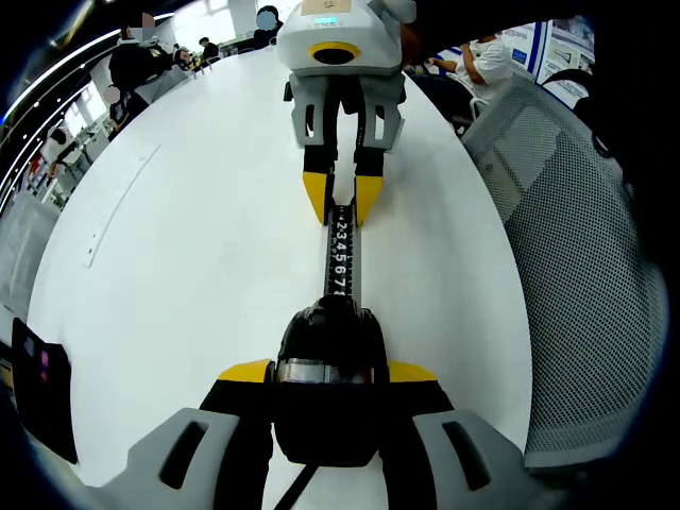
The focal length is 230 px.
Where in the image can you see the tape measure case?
[330,344]

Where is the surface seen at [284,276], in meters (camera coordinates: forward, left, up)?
(0.189, 0.044, -0.016)

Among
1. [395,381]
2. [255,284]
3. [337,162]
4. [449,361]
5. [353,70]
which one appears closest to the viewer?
[395,381]

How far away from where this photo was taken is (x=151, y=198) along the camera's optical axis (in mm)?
251

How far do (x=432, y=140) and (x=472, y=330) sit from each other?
25.7 cm

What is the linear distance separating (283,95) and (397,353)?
498mm

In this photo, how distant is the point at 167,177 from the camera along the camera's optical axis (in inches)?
10.62

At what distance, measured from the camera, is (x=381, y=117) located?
14.7 cm

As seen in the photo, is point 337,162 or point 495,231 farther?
point 337,162

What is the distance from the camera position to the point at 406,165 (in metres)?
0.244

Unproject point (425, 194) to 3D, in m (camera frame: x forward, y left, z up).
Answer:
(0.222, -0.097, 0.069)

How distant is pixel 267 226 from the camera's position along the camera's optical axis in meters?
0.212

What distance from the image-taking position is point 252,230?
21.2cm

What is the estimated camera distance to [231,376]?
3.20 inches

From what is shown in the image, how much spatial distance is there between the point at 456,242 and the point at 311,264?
0.455 feet

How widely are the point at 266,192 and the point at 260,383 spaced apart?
0.666 ft

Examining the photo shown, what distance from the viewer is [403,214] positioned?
21.2 cm
